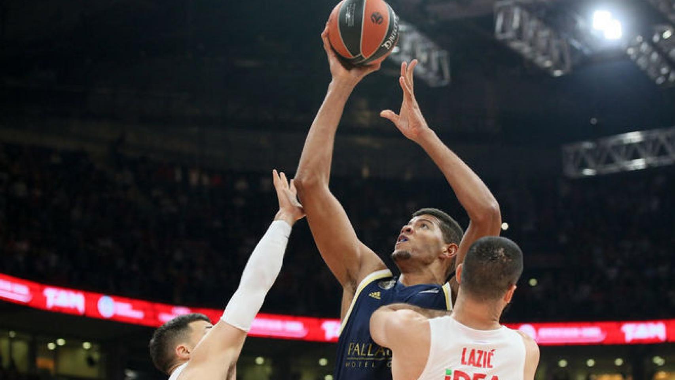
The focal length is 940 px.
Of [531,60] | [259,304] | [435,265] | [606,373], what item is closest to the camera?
[259,304]

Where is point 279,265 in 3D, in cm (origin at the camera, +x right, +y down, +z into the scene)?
(-21, 27, 334)

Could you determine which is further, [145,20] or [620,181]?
[620,181]

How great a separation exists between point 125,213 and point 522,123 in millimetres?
9696

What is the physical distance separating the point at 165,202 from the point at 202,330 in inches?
568

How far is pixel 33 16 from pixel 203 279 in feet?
19.3

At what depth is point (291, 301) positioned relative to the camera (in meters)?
16.5

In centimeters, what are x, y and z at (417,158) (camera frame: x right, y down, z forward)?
(186, -74, 2180)

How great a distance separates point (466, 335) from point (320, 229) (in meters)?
1.16

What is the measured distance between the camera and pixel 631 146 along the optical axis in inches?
766

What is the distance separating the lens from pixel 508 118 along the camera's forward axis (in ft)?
71.4

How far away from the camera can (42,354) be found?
1647cm

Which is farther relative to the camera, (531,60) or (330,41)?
(531,60)

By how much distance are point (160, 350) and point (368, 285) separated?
0.91m

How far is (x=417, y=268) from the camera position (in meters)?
4.00

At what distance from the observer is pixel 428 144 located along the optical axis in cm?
398

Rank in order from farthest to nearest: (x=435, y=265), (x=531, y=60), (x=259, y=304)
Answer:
(x=531, y=60) > (x=435, y=265) > (x=259, y=304)

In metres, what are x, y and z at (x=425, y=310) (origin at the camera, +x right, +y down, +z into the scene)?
(0.30, 0.42, 3.25)

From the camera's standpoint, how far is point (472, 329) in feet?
9.91

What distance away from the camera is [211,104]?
2022 cm

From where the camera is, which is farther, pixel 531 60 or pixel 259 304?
pixel 531 60

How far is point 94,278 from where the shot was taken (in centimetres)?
1454

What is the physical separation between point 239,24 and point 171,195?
143 inches
